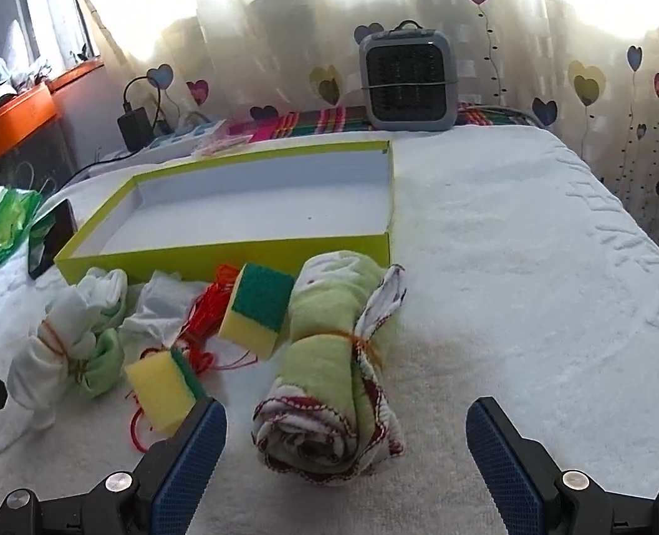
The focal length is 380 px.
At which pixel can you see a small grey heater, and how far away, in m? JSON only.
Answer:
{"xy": [403, 74], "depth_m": 0.417}

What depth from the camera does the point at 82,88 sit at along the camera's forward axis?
588 millimetres

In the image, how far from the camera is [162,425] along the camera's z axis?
144 millimetres

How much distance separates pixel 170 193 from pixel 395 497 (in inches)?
14.09

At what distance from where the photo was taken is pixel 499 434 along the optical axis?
0.085 metres

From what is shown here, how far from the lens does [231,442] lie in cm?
16.3

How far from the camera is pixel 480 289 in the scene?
0.216 m

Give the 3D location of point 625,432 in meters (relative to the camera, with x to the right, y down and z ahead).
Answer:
(0.137, 0.073, 0.125)

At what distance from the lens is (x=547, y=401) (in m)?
0.150

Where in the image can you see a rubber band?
[53, 338]

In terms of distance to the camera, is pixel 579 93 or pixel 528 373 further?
pixel 579 93

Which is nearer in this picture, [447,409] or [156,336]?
[447,409]

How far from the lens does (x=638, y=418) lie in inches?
5.04

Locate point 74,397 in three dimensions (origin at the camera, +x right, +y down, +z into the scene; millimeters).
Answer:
(-166, 79, 197)

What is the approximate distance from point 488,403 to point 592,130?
2.090ft

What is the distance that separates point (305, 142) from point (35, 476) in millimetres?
448

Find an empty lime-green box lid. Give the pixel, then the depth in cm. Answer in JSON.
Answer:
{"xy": [221, 249], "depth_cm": 23.6}

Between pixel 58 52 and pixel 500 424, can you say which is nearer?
pixel 500 424

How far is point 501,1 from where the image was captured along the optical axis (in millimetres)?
430

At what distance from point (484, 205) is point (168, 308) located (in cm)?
24.4
